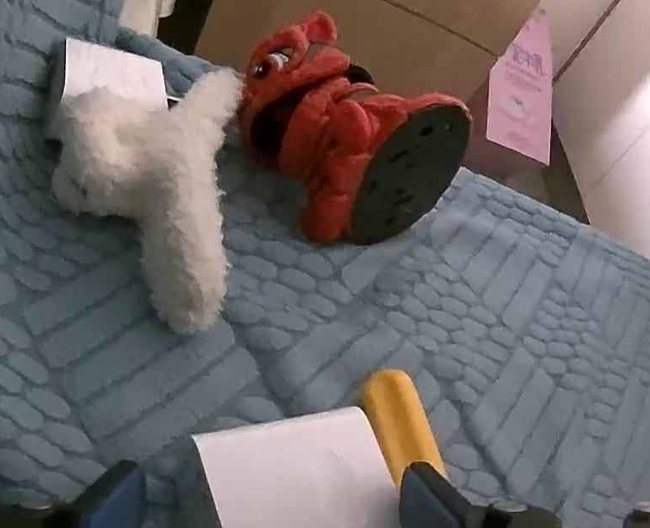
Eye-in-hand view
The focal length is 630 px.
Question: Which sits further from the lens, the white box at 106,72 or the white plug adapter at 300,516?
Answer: the white box

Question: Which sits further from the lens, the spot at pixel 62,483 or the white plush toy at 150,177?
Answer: the white plush toy at 150,177

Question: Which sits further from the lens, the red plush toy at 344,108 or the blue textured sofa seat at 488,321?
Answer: the blue textured sofa seat

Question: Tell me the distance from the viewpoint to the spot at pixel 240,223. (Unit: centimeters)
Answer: I'd estimate 25 cm.

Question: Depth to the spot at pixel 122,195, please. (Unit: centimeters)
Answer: Around 20 cm.

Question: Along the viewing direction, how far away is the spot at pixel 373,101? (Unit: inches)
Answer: Around 9 in.

